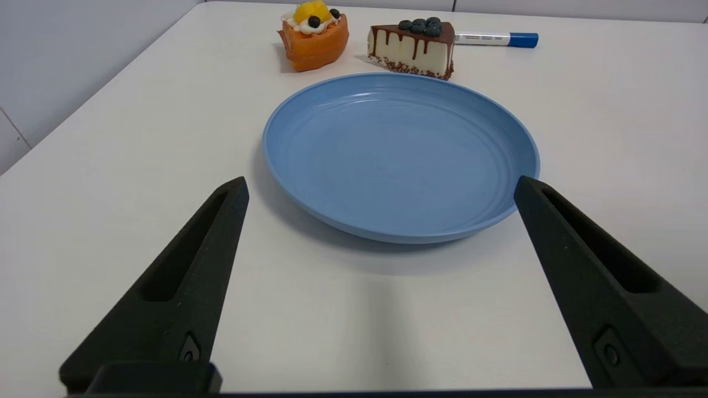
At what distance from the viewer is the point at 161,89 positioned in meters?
0.36

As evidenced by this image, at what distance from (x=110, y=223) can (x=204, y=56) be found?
269mm

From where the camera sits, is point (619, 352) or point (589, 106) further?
point (589, 106)

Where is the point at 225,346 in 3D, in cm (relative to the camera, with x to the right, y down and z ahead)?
(-6.6, 7.0, 17.5)

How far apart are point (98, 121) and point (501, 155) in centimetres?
34.6

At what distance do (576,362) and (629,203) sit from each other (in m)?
0.15

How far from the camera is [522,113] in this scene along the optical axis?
0.35 m

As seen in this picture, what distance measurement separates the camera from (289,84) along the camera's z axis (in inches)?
14.69

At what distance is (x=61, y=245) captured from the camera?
0.22m

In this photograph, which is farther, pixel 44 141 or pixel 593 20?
pixel 593 20

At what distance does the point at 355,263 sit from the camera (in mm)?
213

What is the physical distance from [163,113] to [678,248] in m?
0.41

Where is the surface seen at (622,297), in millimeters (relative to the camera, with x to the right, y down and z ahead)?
(54, 19, 73)

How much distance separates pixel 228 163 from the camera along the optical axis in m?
0.28

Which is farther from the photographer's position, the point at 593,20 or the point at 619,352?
the point at 593,20

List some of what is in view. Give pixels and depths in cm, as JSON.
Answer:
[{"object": "blue plate", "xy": [400, 157], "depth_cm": 28.1}, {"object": "triangle bread", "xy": [314, 37], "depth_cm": 37.6}]

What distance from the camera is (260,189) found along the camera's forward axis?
257 millimetres

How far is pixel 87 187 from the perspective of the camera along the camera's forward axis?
252mm
